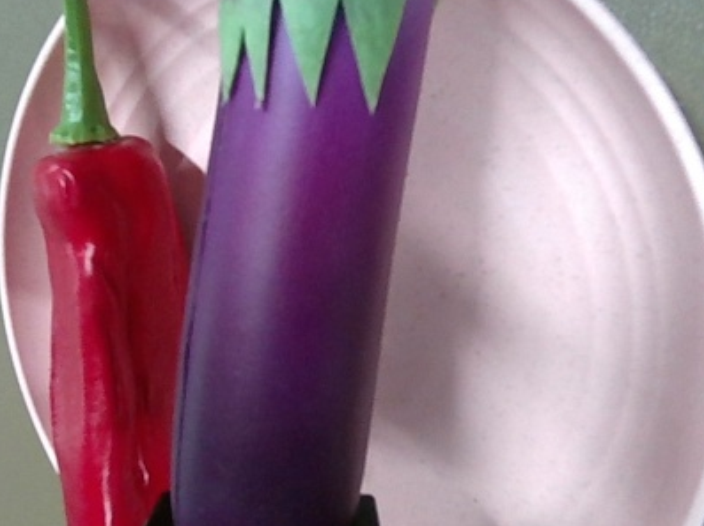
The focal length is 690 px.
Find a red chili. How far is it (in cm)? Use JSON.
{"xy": [103, 202], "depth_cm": 16.8}
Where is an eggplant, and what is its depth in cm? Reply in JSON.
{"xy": [293, 252], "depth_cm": 11.6}
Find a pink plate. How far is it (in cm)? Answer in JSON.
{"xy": [561, 381], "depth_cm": 15.4}
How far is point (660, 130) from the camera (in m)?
0.119
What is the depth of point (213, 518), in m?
0.130
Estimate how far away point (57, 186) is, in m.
0.167
